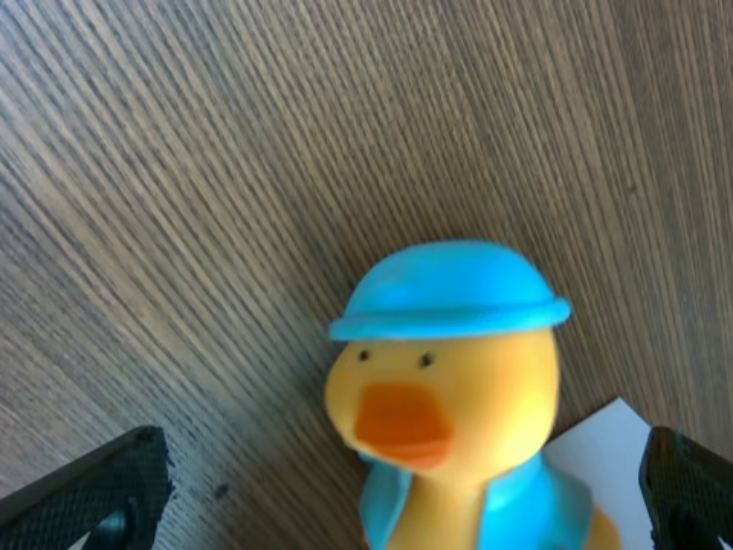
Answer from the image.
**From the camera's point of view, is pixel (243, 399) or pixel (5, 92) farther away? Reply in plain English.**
Pixel (243, 399), it's more distant.

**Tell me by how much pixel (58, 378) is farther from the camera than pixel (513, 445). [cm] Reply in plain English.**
Around 3.1 centimetres, I think.

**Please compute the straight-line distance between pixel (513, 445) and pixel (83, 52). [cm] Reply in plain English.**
Roughly 11.8 centimetres in a straight line.

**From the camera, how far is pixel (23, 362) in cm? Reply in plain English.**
Depth: 12.6 centimetres.

